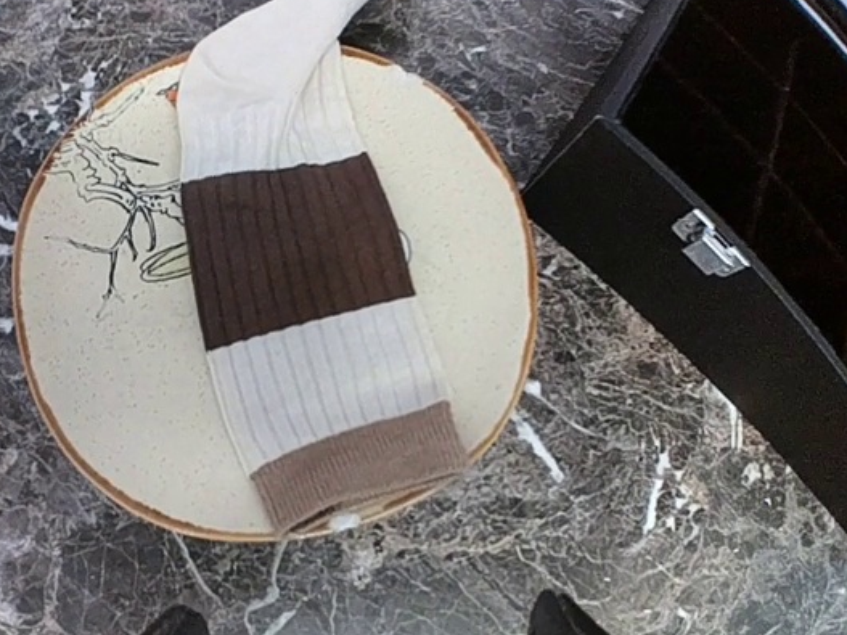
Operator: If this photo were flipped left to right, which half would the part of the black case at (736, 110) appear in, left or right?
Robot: Left.
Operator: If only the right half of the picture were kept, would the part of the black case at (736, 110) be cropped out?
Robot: No.
